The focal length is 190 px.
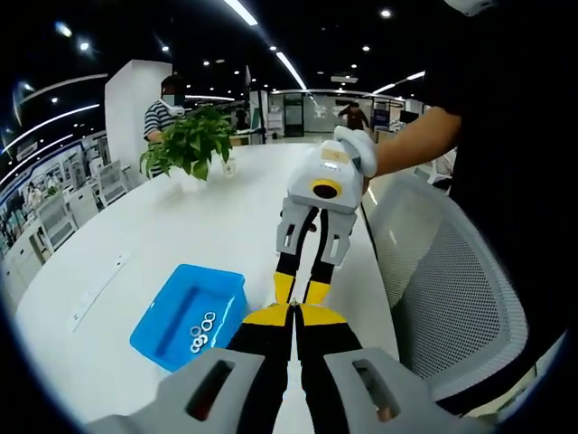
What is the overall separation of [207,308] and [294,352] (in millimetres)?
150

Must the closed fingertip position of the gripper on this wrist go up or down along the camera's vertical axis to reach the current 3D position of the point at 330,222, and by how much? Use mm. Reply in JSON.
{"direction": "up", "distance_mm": 53}

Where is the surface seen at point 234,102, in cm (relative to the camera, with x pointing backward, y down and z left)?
(-487.6, -352.8, 179.2)

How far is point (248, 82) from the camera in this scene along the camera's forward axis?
5.091ft

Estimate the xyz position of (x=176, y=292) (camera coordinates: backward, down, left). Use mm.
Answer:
(-246, 119, 185)

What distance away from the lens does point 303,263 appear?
350 millimetres

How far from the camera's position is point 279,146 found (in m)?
1.65

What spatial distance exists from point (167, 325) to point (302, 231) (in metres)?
0.25

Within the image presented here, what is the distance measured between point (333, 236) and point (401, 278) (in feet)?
0.72

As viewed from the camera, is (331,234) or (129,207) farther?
(129,207)

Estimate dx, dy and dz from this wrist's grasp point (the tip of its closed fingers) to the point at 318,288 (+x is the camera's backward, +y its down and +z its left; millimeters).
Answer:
(-68, 14, -22)

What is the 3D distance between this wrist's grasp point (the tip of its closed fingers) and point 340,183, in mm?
106

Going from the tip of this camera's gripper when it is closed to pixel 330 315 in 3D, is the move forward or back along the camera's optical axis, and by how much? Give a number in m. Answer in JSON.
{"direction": "back", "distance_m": 0.026}

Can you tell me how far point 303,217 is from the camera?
0.21m

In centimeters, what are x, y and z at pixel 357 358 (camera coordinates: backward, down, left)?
(-5.0, 4.9, -2.2)

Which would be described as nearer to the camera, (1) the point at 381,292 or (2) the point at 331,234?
(2) the point at 331,234

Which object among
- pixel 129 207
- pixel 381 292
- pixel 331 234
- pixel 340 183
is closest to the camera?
pixel 340 183

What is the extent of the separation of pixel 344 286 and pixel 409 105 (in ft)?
21.60

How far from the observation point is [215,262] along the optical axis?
35.3 cm

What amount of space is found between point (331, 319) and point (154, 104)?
171.7 centimetres

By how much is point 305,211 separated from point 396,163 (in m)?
0.17

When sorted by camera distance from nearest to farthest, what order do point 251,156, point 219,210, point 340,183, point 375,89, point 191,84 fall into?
1. point 340,183
2. point 219,210
3. point 251,156
4. point 191,84
5. point 375,89

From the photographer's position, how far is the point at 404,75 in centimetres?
336.0

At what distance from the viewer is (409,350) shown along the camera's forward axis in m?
0.19

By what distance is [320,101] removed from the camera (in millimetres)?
5281

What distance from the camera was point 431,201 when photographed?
0.970 feet

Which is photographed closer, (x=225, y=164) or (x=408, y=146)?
(x=408, y=146)
